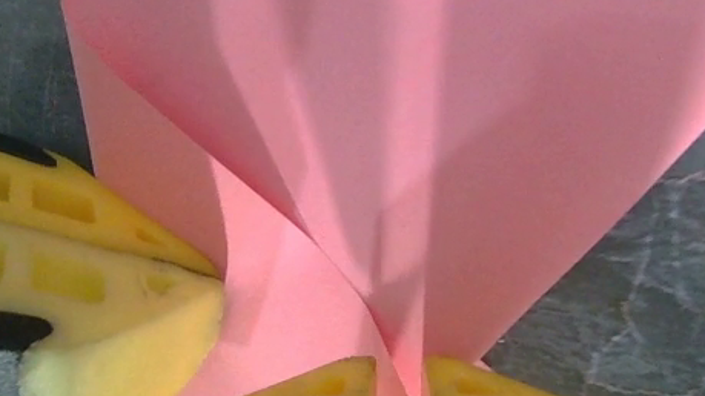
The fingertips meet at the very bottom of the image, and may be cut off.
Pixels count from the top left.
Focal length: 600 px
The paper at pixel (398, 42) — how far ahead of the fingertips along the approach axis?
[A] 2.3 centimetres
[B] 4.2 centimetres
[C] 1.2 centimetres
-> [A]
